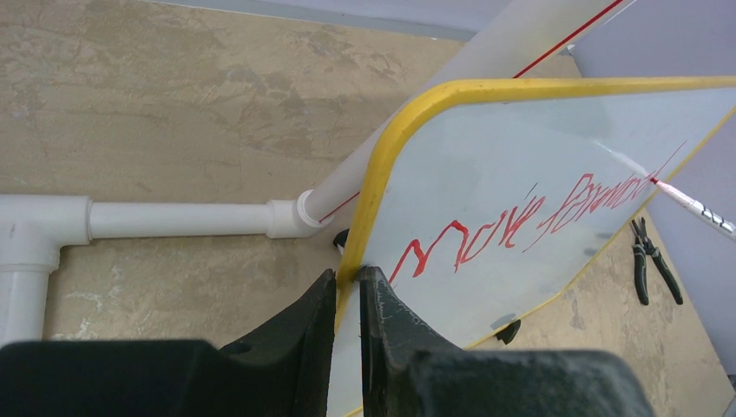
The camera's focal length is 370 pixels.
Sideways adjustment for the board at column 502, row 195?
=> Right 0.066m
Along the gripper's forward direction, how far do the fingertips have left to the board at column 502, row 195?
=> About 0.037m
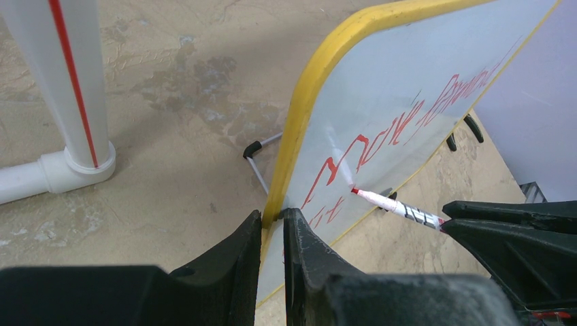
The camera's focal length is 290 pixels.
Sideways adjustment for the board at column 401, row 69?
=> Right 0.057m
Along the gripper's forward direction, how far do the fingertips have left to the board at column 401, row 69?
=> About 0.038m
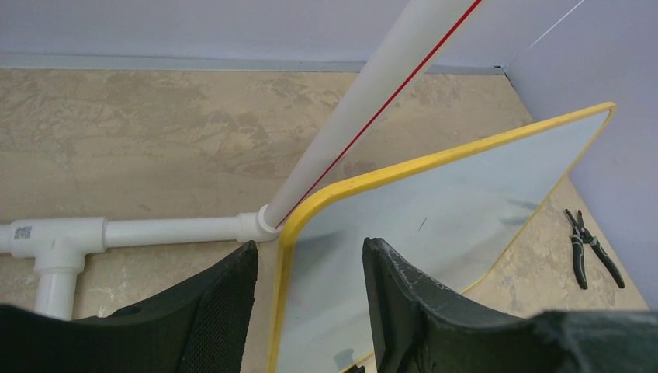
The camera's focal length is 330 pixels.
Sideways adjustment for the white pipe at column 56, row 291?
=> Left 0.225m
Along the gripper's forward direction, how far do the fingertips have left to the white pipe at column 56, row 291?
=> About 0.041m
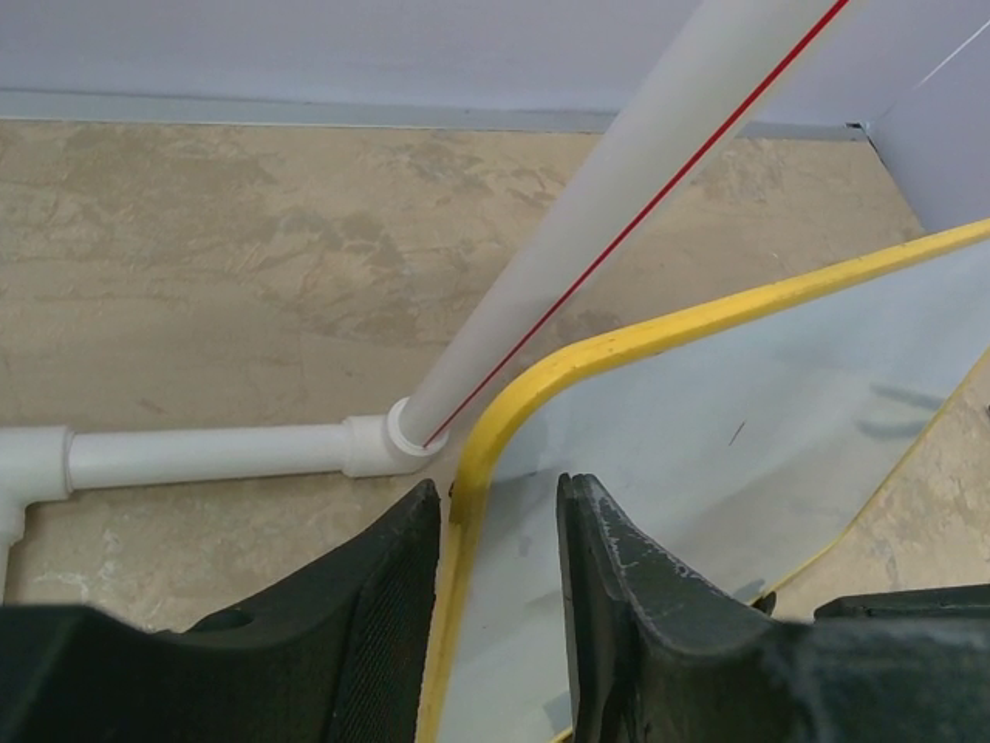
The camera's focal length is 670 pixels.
Sideways adjustment for the white pipe at column 741, row 39?
=> Right 0.047m
Along the gripper's forward direction, how far do the fingertips have left to the whiteboard at column 741, row 434?
=> About 0.046m
